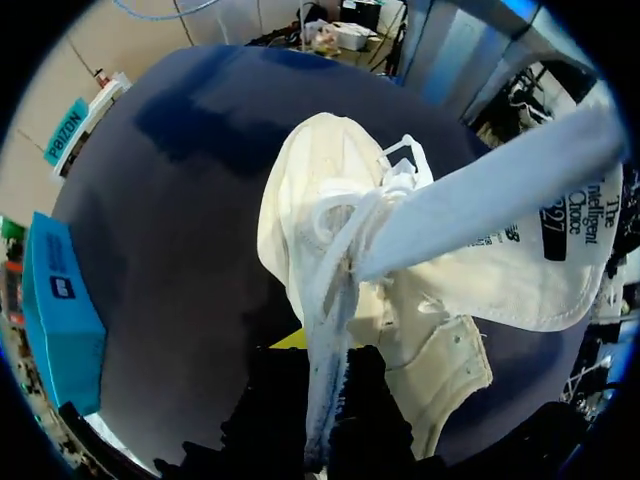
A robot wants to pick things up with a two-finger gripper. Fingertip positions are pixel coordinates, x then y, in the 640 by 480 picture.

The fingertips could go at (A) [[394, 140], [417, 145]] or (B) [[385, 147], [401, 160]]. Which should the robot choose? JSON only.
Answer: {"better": "A", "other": "misses"}

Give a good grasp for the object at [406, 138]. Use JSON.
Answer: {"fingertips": [[394, 135], [414, 149]]}

